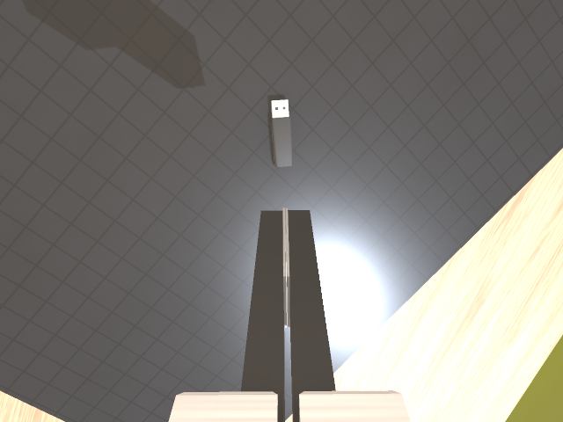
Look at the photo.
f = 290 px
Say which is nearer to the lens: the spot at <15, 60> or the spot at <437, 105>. spot at <15, 60>
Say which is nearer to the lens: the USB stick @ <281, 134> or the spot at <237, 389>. USB stick @ <281, 134>
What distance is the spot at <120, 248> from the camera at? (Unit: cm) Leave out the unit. 22.5
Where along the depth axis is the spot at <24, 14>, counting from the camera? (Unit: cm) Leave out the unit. 18.0
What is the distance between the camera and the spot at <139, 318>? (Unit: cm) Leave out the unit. 24.1
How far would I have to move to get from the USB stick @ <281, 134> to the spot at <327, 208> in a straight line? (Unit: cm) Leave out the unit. 7.1
